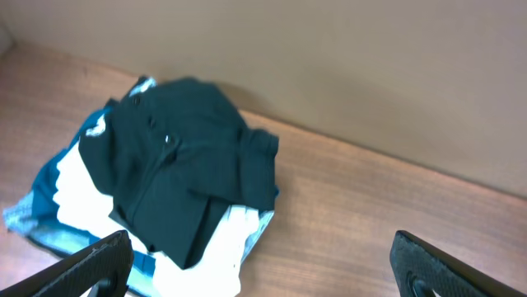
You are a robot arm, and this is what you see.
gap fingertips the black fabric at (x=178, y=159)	20 cm
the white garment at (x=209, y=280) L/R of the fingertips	left
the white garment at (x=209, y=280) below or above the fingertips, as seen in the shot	below
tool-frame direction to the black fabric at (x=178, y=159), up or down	down
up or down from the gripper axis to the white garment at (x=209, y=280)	down
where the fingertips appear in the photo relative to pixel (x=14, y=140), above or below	below
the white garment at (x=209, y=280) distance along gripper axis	12 cm
